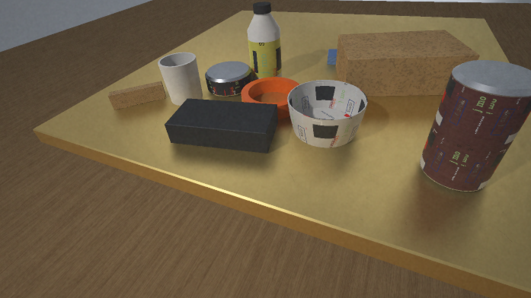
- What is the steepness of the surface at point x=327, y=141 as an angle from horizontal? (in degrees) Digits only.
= 78
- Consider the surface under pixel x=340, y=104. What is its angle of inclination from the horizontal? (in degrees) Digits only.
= 79
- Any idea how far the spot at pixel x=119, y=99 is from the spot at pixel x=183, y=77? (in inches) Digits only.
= 5
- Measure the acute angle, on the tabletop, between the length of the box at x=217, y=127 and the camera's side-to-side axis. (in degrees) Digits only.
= 13
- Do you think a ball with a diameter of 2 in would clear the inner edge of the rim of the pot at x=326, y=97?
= yes
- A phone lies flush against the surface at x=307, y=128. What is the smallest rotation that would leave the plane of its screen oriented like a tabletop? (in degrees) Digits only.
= 81
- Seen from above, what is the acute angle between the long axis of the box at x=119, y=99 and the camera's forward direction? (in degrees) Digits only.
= 72
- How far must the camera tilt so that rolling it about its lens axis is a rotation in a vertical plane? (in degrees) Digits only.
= 41
